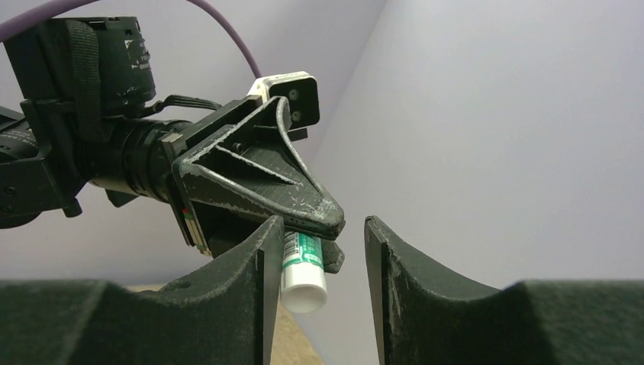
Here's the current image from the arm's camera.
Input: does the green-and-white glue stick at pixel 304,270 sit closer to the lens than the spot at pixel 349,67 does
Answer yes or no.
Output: Yes
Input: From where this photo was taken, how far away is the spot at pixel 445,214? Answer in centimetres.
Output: 60.3
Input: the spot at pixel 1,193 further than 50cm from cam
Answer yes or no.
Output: No
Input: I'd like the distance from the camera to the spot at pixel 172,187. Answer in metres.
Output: 0.183
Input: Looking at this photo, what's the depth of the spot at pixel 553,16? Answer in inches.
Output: 20.3
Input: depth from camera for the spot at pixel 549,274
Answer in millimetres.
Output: 475
